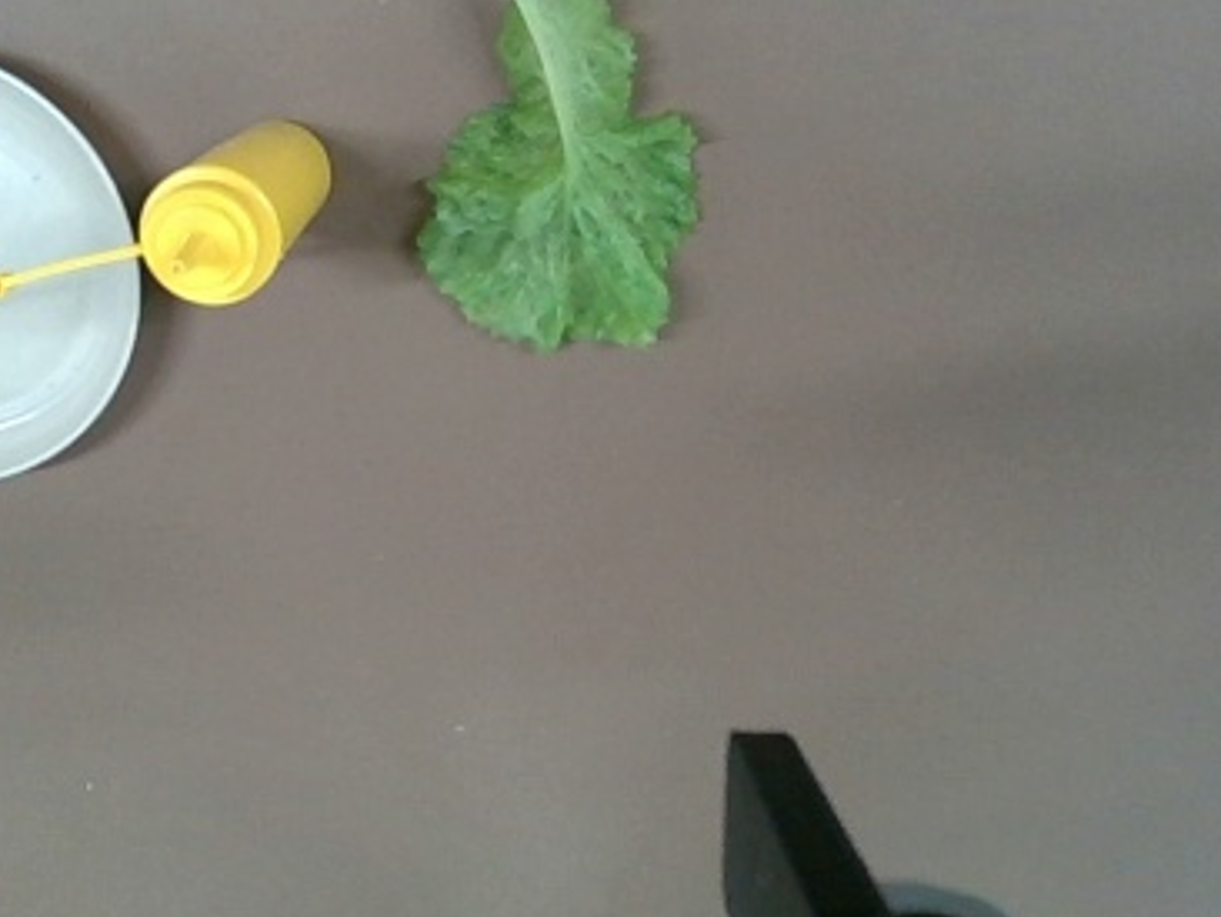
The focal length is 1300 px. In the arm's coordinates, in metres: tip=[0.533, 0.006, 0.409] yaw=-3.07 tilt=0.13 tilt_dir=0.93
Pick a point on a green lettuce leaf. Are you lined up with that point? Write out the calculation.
Green lettuce leaf: pixel (558, 221)
Going straight down, the gripper lands at: (489, 234)
Offset right in the image ≈ 0.029 m
Offset up in the image ≈ 0.006 m
Image right, in the arm's axes = (cos(yaw), sin(yaw)) = (cos(-3.07), sin(-3.07)) = (-0.997, -0.072)
Image up, in the arm's axes = (-sin(yaw), cos(yaw)) = (0.072, -0.997)
Move = offset right × image right + offset up × image up = 0.029 × (-0.997, -0.072) + 0.006 × (0.072, -0.997) = (-0.028, -0.008) m
Goal = tip + move = (0.533, 0.006) + (-0.028, -0.008) = (0.505, -0.002) m
Distance to move = √((-0.028)² + (-0.008)²) = 0.029 m
Lined up (within 0.02 m)? 0.029 ≥ 0.02, so no
